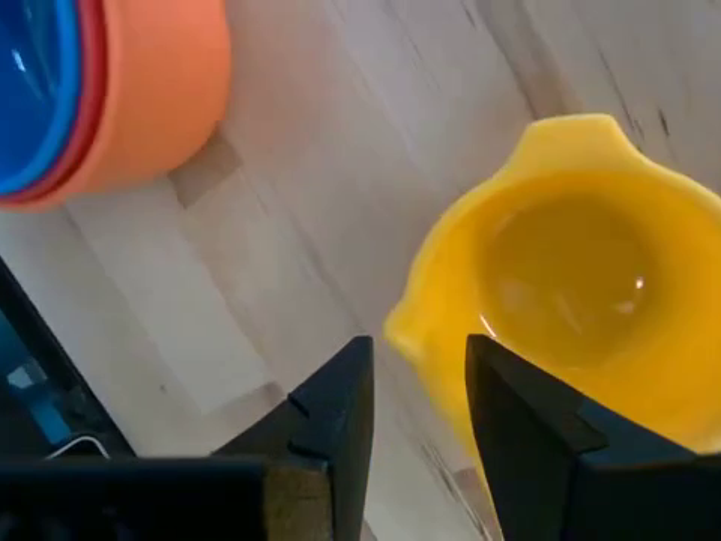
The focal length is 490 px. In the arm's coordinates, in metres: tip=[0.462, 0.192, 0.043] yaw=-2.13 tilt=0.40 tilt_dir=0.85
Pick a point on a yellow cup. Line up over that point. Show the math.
Yellow cup: pixel (591, 260)
Where the gripper would land: (434, 344)
Offset right in the image: about 0.032 m
Offset up in the image: about 0.014 m
Image right, in the arm's axes = (cos(yaw), sin(yaw)) = (cos(-2.13), sin(-2.13)) = (-0.531, -0.848)
Image up, in the arm's axes = (-sin(yaw), cos(yaw)) = (0.848, -0.531)
Move = offset right * image right + offset up * image up = 0.032 * (-0.531, -0.848) + 0.014 * (0.848, -0.531) = (-0.005, -0.035) m
Target = tip + move = (0.462, 0.192) + (-0.005, -0.035) = (0.457, 0.157) m
Distance to move = sqrt((-0.005)^2 + (-0.035)^2) = 0.035 m
Already lined up (within 0.02 m)? 0.035 >= 0.02, so no
